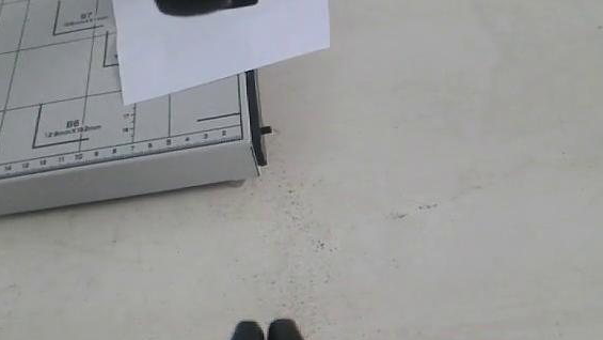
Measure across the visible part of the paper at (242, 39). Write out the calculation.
Physical size ≈ 13.0 cm
Edges: (118, 43), (329, 37)
Size in the image = √((329 − 118)² + (43 − 37)²) = 211 px
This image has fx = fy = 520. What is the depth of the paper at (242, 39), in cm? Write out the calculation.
Distance = focal length × physical size ÷ size in the image = 520 × 13.0 ÷ 211 = 32.0 cm
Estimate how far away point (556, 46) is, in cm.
31.8
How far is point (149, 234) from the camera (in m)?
0.301
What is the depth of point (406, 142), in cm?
30.2
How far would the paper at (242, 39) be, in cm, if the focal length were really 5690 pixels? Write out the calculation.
Distance = focal length × physical size ÷ size in the image = 5690 × 13.0 ÷ 211 = 350.6 cm
